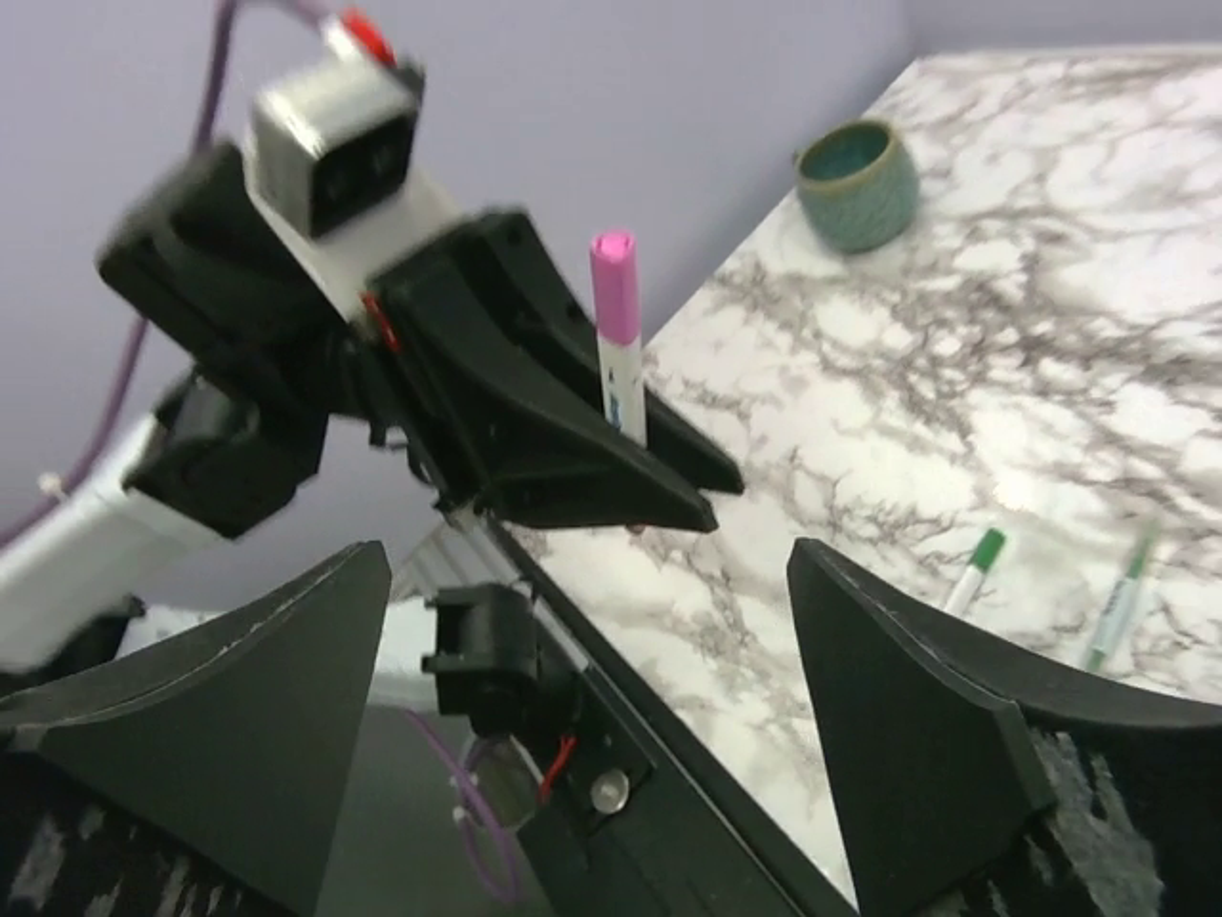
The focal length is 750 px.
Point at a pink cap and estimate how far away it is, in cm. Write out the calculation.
Pixel: (613, 253)
Edges: (611, 232), (620, 344)
Apparent size = √((620 − 611)² + (344 − 232)²) = 112 px
Actual size ≈ 3.1 cm
Distance = focal length × actual size ÷ apparent size = 750 × 3.1 ÷ 112 = 20.8 cm
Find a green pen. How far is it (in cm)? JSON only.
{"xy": [1121, 602], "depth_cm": 42.7}
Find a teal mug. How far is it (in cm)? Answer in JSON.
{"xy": [860, 182], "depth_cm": 64.8}
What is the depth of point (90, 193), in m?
0.526
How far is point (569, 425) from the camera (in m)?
0.236
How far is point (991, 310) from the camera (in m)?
0.598
